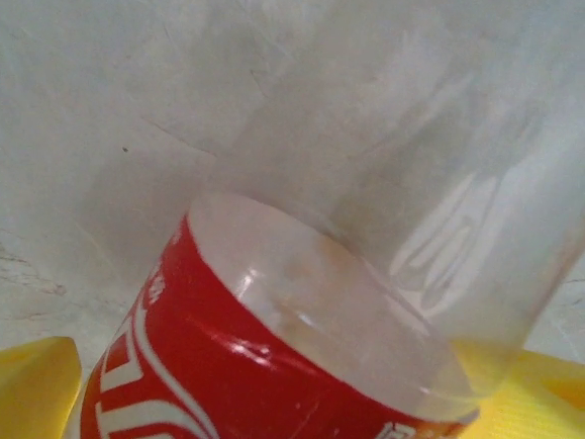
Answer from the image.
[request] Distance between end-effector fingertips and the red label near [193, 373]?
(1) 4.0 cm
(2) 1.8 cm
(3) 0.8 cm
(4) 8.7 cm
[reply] 1
